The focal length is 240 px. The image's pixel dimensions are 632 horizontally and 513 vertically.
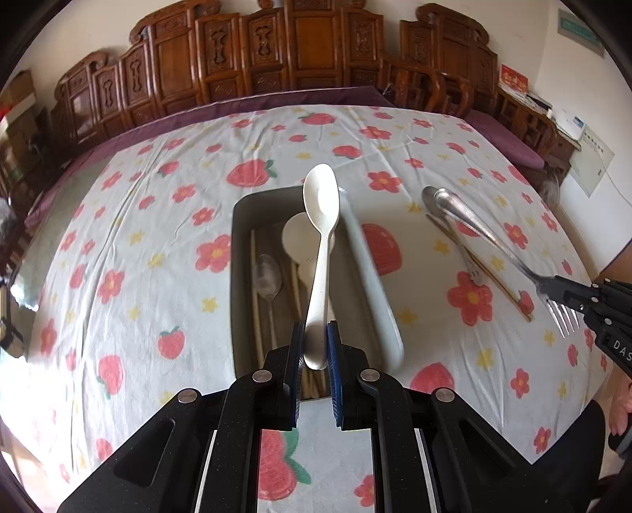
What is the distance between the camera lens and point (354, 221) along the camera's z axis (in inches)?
9.16

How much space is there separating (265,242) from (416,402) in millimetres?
241

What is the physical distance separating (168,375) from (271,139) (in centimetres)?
42.8

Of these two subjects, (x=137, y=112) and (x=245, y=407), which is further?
(x=137, y=112)

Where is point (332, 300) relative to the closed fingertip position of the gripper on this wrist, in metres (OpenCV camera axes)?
(0.017, -0.003, 0.109)

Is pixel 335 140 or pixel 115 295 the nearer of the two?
pixel 115 295

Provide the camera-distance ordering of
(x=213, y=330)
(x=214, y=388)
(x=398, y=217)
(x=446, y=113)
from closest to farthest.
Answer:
(x=214, y=388) < (x=213, y=330) < (x=398, y=217) < (x=446, y=113)

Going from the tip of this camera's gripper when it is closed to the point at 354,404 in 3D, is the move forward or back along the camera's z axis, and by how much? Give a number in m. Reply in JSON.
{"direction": "back", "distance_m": 0.064}

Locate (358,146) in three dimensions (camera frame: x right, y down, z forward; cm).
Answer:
(7.9, -22.4, 40.3)

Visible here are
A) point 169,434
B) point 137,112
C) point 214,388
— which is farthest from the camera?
point 137,112

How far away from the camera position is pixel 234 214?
0.764 feet

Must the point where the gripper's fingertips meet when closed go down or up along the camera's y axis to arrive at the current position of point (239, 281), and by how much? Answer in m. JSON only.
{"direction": "up", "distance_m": 0.023}

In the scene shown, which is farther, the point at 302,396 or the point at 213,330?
the point at 213,330

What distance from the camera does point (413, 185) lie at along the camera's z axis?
34.4 cm

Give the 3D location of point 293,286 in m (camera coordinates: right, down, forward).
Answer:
(-0.023, 0.018, 0.246)

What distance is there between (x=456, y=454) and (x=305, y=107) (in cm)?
66.7

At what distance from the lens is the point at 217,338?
217 mm

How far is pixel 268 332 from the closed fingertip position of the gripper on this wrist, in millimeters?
103

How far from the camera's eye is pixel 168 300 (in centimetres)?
23.7

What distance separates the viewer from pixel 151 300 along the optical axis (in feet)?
0.774

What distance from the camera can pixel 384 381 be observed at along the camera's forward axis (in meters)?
0.071

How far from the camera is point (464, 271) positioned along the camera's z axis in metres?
0.258

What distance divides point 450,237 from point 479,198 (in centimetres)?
14.2

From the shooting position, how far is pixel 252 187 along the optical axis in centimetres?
33.7

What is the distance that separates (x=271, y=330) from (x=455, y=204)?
302mm

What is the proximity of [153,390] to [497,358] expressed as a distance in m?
0.363

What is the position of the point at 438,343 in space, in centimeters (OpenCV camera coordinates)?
(12.2, 7.4, 21.3)
